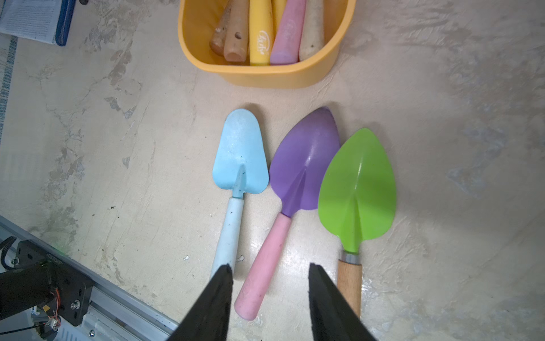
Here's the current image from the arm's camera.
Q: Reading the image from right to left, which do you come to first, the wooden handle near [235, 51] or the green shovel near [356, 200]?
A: the green shovel
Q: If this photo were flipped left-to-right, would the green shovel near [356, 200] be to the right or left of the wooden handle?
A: left
